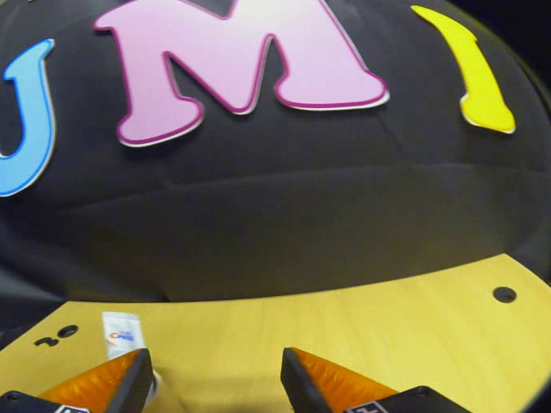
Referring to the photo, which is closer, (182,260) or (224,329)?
(224,329)

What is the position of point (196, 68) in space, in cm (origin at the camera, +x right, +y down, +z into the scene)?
(-8.4, -20.4, 27.4)

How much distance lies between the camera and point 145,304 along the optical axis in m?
0.463

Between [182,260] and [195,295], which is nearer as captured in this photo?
[182,260]

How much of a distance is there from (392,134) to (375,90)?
71mm

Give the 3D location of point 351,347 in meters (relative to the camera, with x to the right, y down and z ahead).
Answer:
(0.119, 0.211, 0.297)

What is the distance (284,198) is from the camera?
36.3cm

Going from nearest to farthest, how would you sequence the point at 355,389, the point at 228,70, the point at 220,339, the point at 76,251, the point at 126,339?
the point at 355,389 → the point at 126,339 → the point at 228,70 → the point at 220,339 → the point at 76,251

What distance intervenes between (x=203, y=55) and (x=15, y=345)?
695 mm

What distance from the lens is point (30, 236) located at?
35.3 centimetres

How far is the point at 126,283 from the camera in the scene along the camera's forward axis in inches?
17.07

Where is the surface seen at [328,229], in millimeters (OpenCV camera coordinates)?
(83, 37, 391)

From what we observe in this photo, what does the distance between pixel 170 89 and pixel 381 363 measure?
1.566 ft

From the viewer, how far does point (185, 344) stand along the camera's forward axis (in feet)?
1.089

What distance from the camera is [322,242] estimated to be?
0.402 meters

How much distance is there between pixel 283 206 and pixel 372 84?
24.2 cm

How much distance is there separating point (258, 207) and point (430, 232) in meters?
0.312

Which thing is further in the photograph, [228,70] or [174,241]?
[174,241]

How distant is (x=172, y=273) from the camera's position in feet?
1.383

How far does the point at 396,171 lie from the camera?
0.354 metres

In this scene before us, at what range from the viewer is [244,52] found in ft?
0.898

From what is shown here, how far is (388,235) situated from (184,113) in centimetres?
36.6

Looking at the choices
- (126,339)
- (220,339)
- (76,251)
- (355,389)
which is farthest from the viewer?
(76,251)
